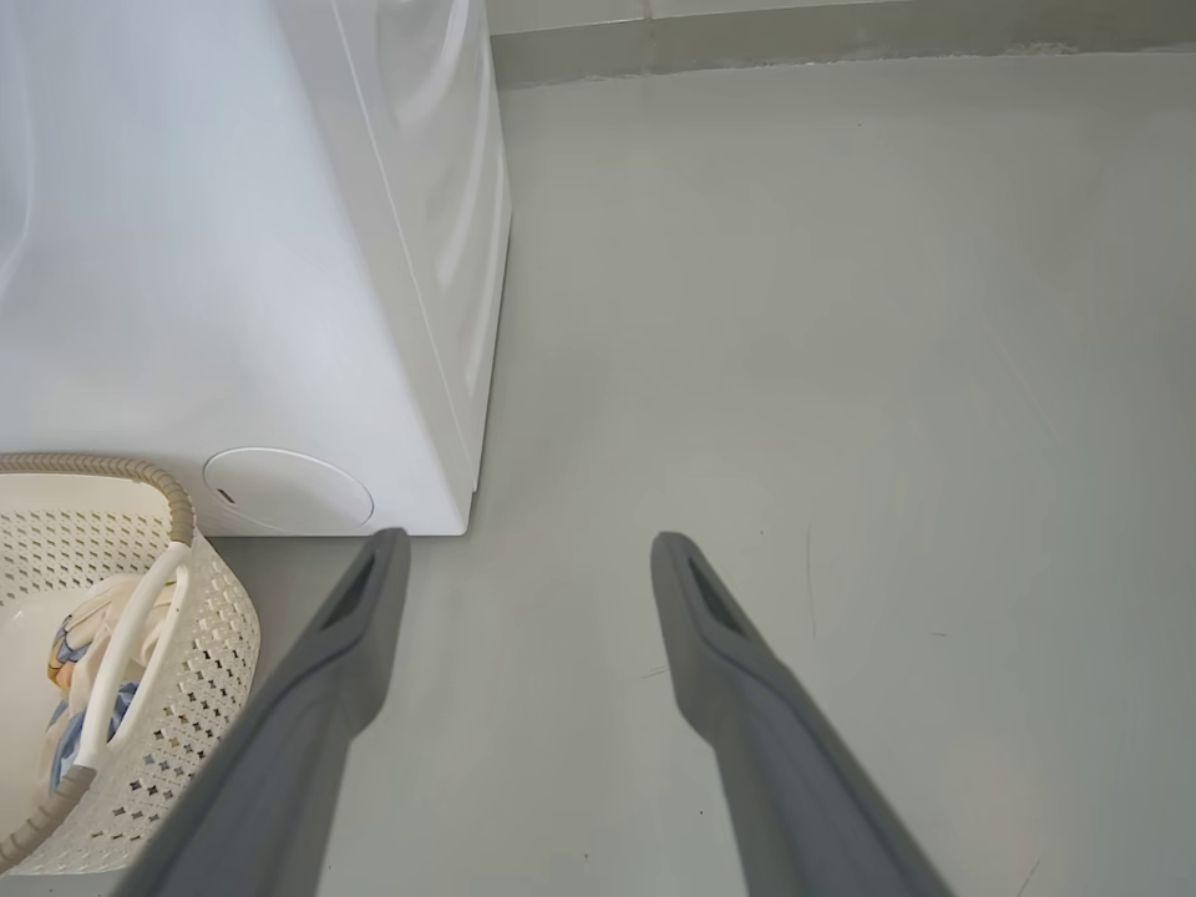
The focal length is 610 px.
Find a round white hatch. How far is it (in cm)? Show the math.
Pixel: (285, 488)
Edge pixels: (208, 491), (368, 491)
Span in the image = 368 − 208 = 160 px
Physical span ≈ 10.5 cm
Distance = focal length × physical span ÷ span in the image = 610 × 10.5 ÷ 160 = 40.0 cm
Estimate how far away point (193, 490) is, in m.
0.385
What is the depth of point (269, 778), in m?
0.055
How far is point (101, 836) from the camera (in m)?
0.264
